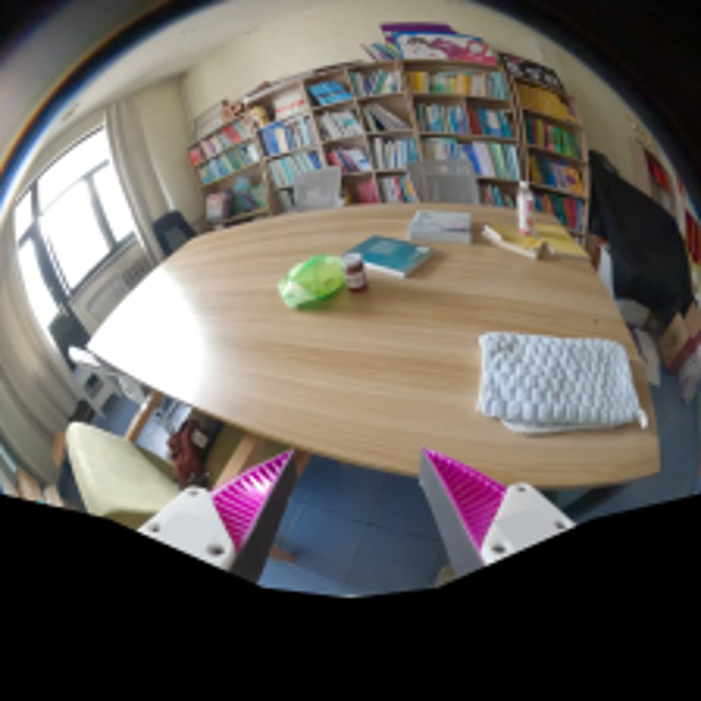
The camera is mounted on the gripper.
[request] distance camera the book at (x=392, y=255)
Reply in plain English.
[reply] Close to 0.762 meters.
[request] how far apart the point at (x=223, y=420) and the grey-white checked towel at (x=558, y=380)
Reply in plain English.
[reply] That's roughly 0.620 meters.
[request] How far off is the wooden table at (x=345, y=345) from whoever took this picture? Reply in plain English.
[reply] About 0.560 meters from the camera.
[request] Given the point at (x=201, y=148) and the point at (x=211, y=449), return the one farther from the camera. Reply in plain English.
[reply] The point at (x=201, y=148) is more distant.
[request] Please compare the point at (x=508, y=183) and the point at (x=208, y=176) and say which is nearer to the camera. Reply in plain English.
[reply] The point at (x=508, y=183) sits closer.
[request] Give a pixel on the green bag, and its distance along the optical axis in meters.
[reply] (x=314, y=283), 0.667 meters
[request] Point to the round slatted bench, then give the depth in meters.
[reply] I can't answer that: there isn't a round slatted bench in the photo.
